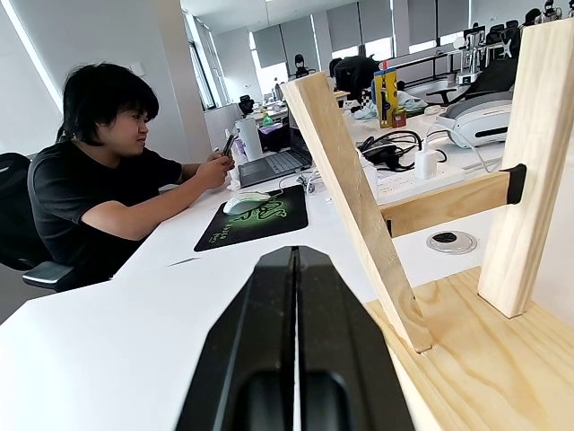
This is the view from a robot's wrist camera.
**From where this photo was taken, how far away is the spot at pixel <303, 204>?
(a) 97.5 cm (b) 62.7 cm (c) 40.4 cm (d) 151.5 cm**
(b) 62.7 cm

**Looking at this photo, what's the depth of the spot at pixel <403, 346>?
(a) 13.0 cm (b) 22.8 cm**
(b) 22.8 cm

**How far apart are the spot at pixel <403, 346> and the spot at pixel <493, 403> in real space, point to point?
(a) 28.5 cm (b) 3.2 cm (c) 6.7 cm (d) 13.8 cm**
(c) 6.7 cm

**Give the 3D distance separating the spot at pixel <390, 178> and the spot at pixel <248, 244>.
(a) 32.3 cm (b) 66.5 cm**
(a) 32.3 cm

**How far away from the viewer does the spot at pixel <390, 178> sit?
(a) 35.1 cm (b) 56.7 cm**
(b) 56.7 cm

